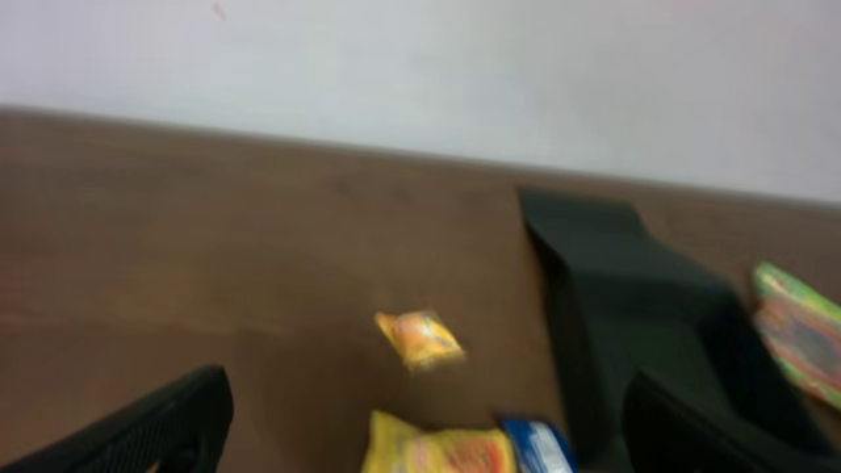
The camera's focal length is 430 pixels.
How far forward until the jaws are level with the blue packet at pixel (542, 448)? Report lengths in mm. A rough figure will do. Write numbers in words.
one hundred eighty-six millimetres
From the wrist camera, does the blue packet at pixel (542, 448) show up left or right of the gripper?
right
Which way is the yellow packet at pixel (415, 333) from the fingertips, left or right, and how far? Report lengths in mm. A rough figure will do. Write numbers in words.
left: eight millimetres
How much more forward travel do the fingers need to be level with the yellow packet at pixel (415, 333)? Report lengths in mm. A rough figure will do. Write numbers in words.
two hundred fifty-nine millimetres
